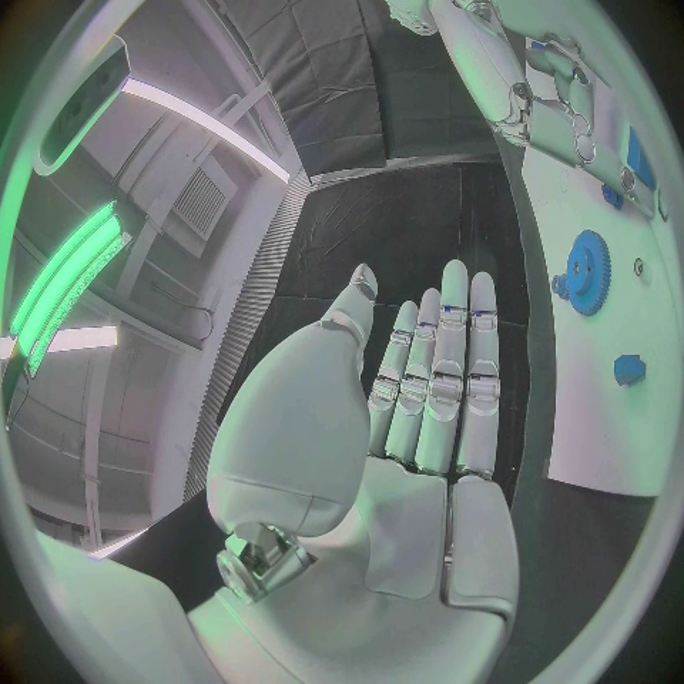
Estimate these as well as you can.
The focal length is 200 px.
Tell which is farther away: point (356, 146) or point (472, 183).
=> Point (356, 146) is further.
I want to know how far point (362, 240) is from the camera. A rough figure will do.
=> 3 ft from the camera.
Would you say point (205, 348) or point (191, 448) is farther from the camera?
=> Point (205, 348), by depth.
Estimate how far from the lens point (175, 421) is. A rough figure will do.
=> Depth: 4 ft.
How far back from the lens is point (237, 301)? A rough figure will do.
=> About 5 ft.
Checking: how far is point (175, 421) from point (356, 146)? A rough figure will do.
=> That's roughly 7 ft.
